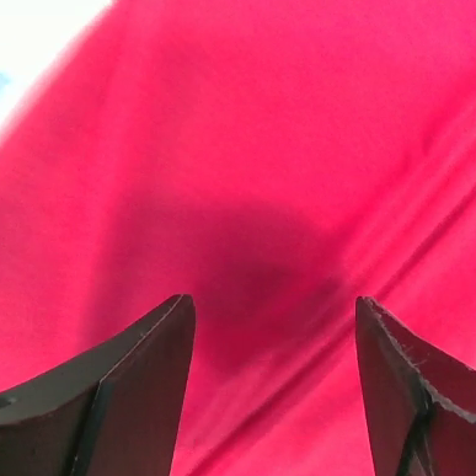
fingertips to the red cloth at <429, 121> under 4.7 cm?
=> no
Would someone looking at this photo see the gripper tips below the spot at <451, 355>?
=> no
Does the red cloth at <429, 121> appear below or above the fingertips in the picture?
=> above
